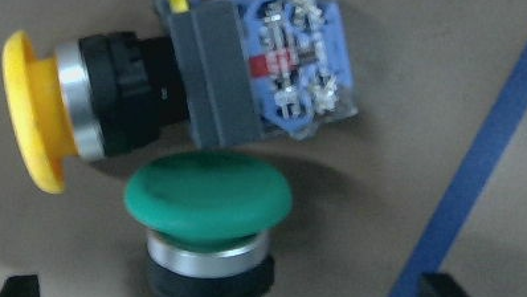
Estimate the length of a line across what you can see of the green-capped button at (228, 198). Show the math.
Physical size ≈ 3.7 cm
Edges: (126, 198), (290, 198)
Size in pixels = 290 - 126 = 164 px
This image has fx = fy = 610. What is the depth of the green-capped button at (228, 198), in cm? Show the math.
Distance = focal length * physical size / size in pixels = 610 * 3.7 / 164 = 13.8 cm
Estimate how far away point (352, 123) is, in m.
0.17
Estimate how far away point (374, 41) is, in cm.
16.9
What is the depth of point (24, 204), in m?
0.17
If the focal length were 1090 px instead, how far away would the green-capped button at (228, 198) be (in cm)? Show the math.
Distance = focal length * physical size / size in pixels = 1090 * 3.7 / 164 = 24.6 cm
